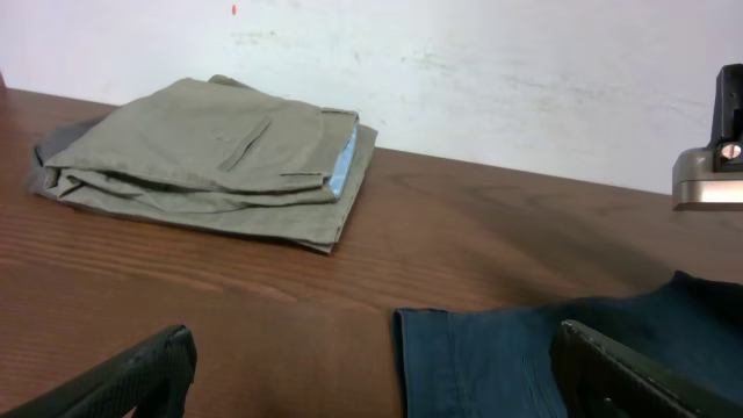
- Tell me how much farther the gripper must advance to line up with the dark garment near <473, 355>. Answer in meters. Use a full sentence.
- Along the tool axis, the dark garment near <473, 355> sits beyond the tool tip by 0.140 m.
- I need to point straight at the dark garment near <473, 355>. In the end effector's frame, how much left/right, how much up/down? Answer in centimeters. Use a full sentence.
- Aligning the claw with the dark garment near <473, 355> in the gripper's frame takes 7.7 cm right and 15.7 cm down.
